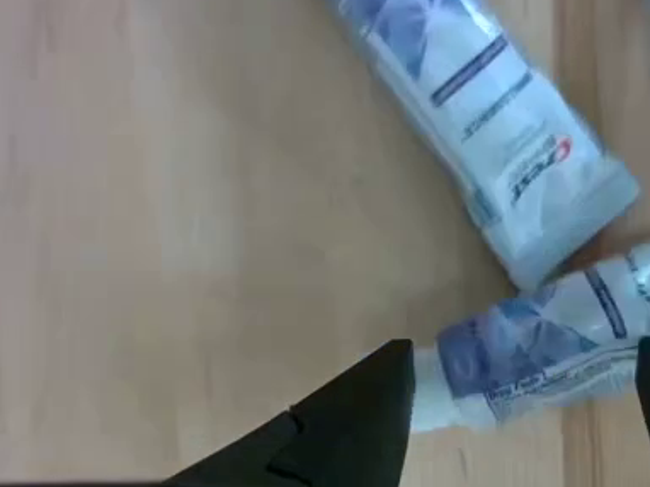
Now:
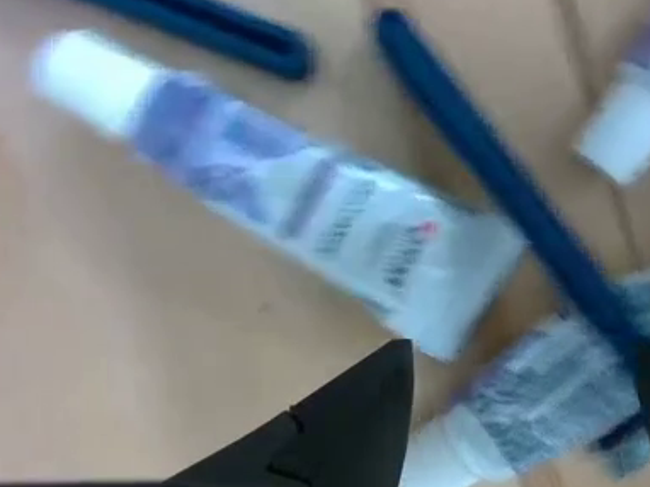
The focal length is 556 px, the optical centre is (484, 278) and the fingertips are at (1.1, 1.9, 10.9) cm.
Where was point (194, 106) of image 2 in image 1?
out of view
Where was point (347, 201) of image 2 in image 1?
[507, 88]
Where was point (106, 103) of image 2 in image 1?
out of view
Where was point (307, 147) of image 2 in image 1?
[479, 13]
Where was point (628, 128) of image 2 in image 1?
out of view
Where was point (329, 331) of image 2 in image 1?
[417, 228]
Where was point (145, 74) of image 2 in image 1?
out of view
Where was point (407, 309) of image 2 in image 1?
[516, 222]
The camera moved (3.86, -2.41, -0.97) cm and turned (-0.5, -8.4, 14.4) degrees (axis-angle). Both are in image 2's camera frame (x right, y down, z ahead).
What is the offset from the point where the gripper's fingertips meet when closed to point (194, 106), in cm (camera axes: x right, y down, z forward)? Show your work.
Same point in image 1: out of view, so can't triangulate
Depth by eye ≈ 10.6 cm
Right of the camera = (x − centre x) × depth / focal length = (194 − 484) × 10.6 / 556 = -5.5 cm
Down from the camera = (y − centre y) × depth / focal length = (106 − 278) × 10.6 / 556 = -3.3 cm
Offset = (right, down, depth) − fingertips = (-5.5, -3.3, 10.6) − (1.1, 1.9, 10.9) = (-6.6, -5.2, -0.3) cm
Between the fingers? no
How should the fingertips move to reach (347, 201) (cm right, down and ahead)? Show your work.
Same point in image 1: (507, 88)
Lens distortion: small
With the camera's turn undone = (507, 88) rotated by (0.5, 8.4, -14.4) degrees = (539, 71)
Parallax in x = 539 − 347 = 192 px
Pixels from centre = 539 − 484 = 55 px
Depth = (focal length × move right − pixels from centre × move ahead) / parallax = (556 × 3.86 − 55 × (-0.97)) / 192 = (2146.16 − (-53.35)) / 192 = 2199.51 / 192 = 11.5 cm
Right of the camera = (x − centre x) × depth / focal length = (347 − 484) × 11.5 / 556 = -2.8 cm
Down from the camera = (y − centre y) × depth / focal length = (201 − 278) × 11.5 / 556 = -1.6 cm
Offset = (right, down, depth) − fingertips = (-2.8, -1.6, 11.5) − (1.1, 1.9, 10.9) = (-3.9, -3.5, 0.6) cm
Between the fingers? no
